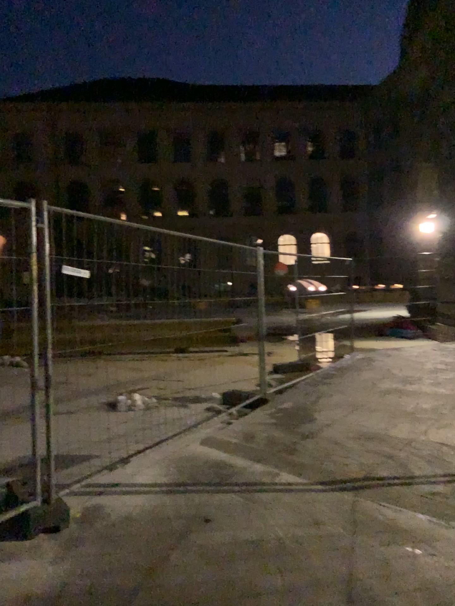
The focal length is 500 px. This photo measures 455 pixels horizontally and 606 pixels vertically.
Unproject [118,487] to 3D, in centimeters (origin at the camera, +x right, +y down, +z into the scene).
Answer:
(-77, 136, 359)

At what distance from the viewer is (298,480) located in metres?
3.74

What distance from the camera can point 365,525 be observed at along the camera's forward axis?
9.91 ft

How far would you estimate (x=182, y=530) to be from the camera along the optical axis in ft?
9.83

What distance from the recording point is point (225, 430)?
4.83 metres

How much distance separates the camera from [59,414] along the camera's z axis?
3.16m

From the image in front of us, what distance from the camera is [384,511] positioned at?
10.5ft

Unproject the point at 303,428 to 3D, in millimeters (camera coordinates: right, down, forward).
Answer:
(743, 1279, 4883)

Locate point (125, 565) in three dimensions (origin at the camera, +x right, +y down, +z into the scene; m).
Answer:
(-0.52, 1.40, 2.62)

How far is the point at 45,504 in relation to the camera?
2994mm

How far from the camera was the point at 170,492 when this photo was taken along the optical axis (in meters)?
3.54

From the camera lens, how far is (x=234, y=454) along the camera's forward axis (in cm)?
430

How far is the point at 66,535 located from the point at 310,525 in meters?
1.44

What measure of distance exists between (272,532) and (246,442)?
1624 mm
